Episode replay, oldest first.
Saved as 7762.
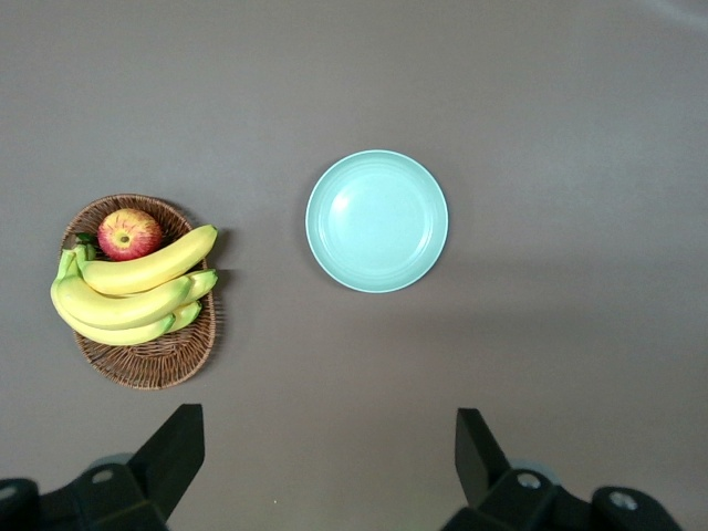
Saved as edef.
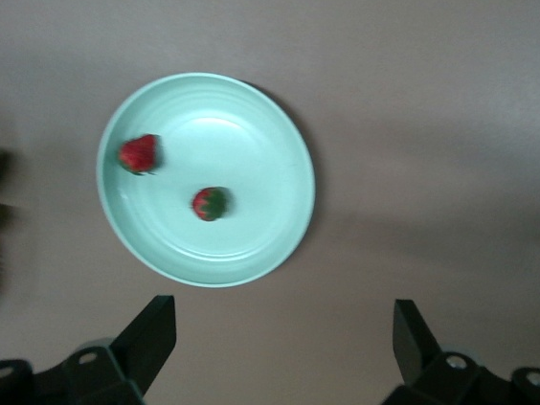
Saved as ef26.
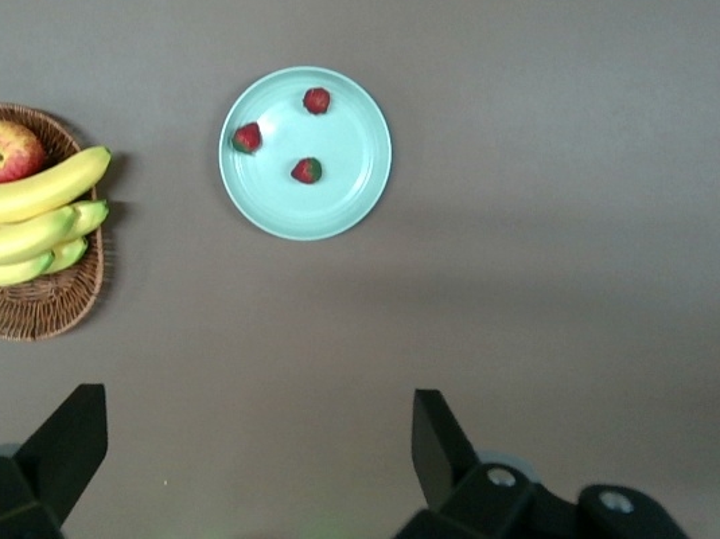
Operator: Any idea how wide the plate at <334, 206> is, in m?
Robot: I'd say 0.200 m.
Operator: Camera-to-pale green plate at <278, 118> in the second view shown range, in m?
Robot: About 0.321 m.
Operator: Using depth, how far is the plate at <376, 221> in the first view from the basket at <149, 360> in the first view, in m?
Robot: Around 0.395 m.
